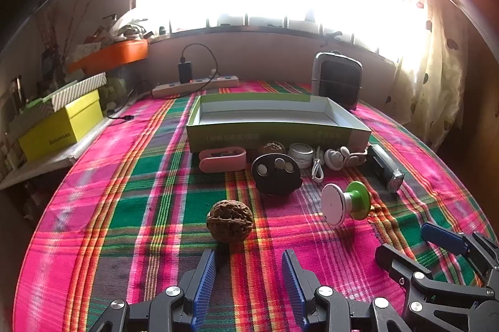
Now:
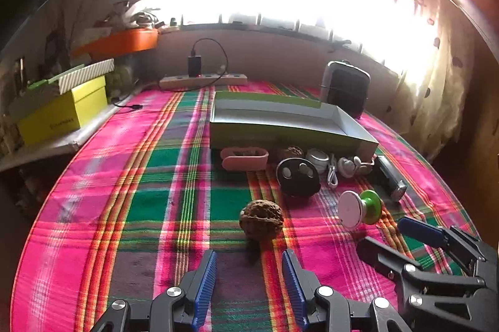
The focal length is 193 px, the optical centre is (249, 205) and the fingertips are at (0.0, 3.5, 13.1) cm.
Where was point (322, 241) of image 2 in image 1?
[301, 241]
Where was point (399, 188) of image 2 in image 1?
[395, 177]
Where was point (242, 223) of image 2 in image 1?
[208, 225]
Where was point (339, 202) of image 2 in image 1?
[322, 197]
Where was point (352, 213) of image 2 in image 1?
[335, 208]
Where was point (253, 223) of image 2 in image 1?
[216, 225]
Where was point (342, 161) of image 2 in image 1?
[329, 152]
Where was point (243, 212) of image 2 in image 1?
[209, 213]
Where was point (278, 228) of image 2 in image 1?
[245, 229]
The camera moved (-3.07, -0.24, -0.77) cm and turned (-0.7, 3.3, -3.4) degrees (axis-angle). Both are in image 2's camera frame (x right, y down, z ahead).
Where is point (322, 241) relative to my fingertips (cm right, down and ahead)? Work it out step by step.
Same point in image 1: (301, 241)
Lens distortion: too large to triangulate
Depth ≈ 14.7 cm
Right of the camera ≈ 6.0 cm
Down from the camera ≈ 2.9 cm
Offset = (right, down, depth) − fingertips = (6.0, 2.9, 14.7) − (0.0, 3.5, 13.1) = (6.0, -0.6, 1.6) cm
Would closing now pinch that exact spot? no
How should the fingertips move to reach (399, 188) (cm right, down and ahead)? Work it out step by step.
Same point in image 1: (395, 177)
Lens distortion: too large to triangulate
Depth ≈ 18.1 cm
Right of the camera ≈ 18.2 cm
Down from the camera ≈ -2.1 cm
Offset = (right, down, depth) − fingertips = (18.2, -2.1, 18.1) − (0.0, 3.5, 13.1) = (18.2, -5.6, 5.0) cm
Would closing now pinch that exact spot? no
